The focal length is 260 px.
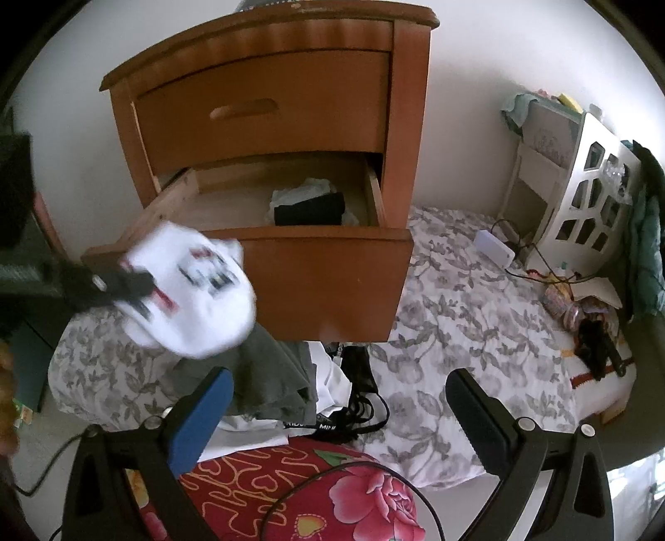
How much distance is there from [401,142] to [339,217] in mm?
132

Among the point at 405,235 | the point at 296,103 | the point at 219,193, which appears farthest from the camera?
the point at 219,193

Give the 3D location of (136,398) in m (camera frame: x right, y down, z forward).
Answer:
(-0.362, 0.192, 0.328)

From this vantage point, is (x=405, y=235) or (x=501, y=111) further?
(x=501, y=111)

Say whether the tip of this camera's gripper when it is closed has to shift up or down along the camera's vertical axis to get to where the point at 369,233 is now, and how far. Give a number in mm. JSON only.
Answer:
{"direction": "up", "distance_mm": 81}

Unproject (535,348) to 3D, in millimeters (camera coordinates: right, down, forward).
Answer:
(401, 112, 389)

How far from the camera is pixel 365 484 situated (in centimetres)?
18.4

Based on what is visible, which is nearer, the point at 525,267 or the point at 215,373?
the point at 215,373

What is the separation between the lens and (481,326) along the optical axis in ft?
1.411

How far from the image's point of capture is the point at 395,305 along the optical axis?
0.233m

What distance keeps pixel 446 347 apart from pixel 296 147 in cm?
39.3

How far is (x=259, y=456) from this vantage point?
194 mm

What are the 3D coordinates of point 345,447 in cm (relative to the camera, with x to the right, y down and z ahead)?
(1.0, 17.9, 25.7)

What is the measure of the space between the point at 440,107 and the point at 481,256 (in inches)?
16.10

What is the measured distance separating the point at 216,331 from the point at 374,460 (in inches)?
8.96

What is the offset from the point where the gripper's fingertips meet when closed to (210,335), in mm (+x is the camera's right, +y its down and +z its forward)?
(-82, -9, 20)

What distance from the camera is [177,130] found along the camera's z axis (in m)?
0.263

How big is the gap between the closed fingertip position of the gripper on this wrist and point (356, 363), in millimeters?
263

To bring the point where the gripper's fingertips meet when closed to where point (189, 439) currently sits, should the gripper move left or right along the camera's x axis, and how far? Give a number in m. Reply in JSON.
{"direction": "left", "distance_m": 0.051}

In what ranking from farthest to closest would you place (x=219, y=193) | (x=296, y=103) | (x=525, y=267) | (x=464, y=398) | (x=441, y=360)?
(x=525, y=267) > (x=219, y=193) > (x=441, y=360) > (x=296, y=103) > (x=464, y=398)

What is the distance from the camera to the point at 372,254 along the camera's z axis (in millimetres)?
190

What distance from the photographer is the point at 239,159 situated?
1.330ft

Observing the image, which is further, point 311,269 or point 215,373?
point 311,269

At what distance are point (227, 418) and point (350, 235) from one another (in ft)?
0.703

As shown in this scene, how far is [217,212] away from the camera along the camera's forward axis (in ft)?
1.283

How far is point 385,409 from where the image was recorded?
0.340m

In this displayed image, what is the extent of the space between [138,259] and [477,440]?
0.206 meters
